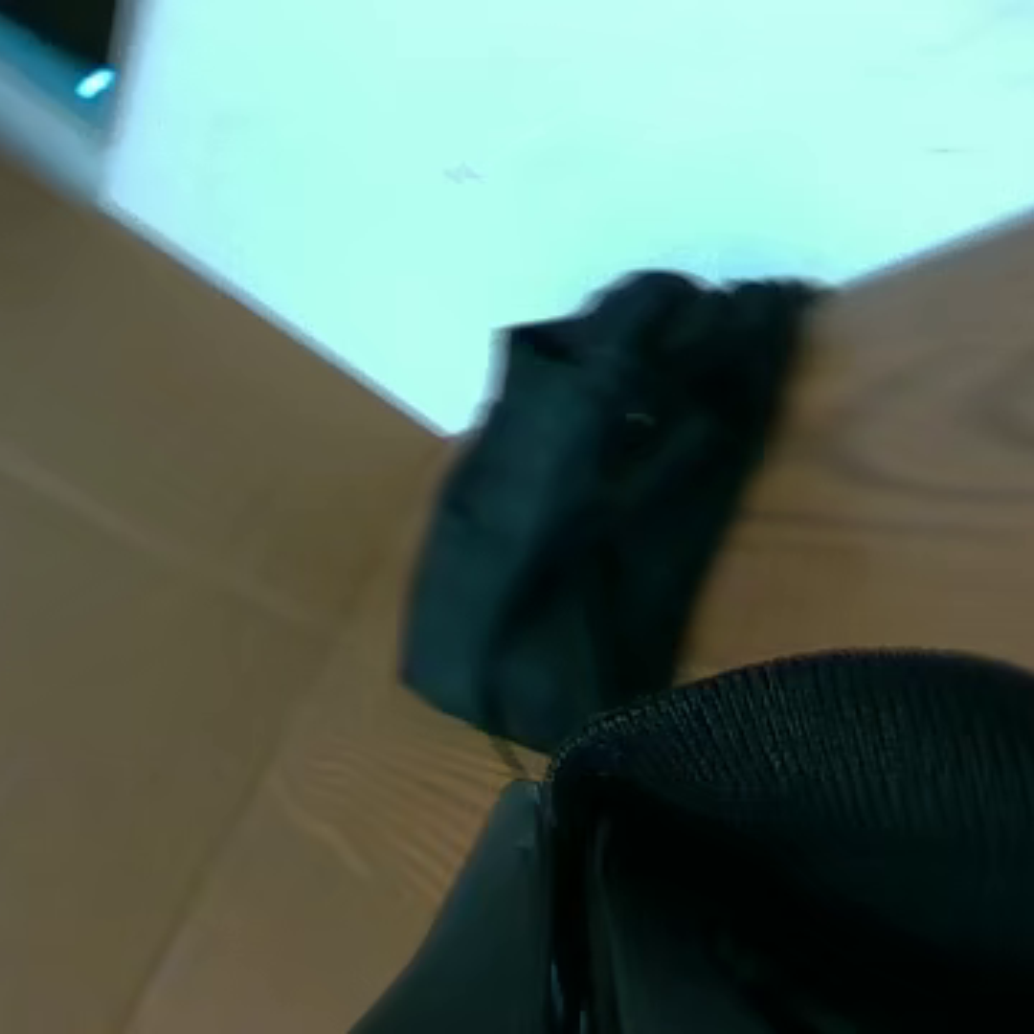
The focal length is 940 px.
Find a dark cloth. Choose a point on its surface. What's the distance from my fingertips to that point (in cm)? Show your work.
Where the fingertips would meet: at (569, 854), depth: about 9.5 cm
Dark cloth: at (590, 492), depth: about 40.1 cm
Forward = object depth - fingertip depth = 40.1 - 9.5 = 30.6 cm
Right of the fingertips: about 0.8 cm
Down from the fingertips: about -4.3 cm
Total distance = sqrt(forward^2 + right^2 + down^2) = sqrt(30.6^2 + 0.8^2 + (-4.3)^2) = 30.9 cm
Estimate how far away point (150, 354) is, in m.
0.776
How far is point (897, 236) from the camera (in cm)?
42.1
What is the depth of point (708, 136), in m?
0.418
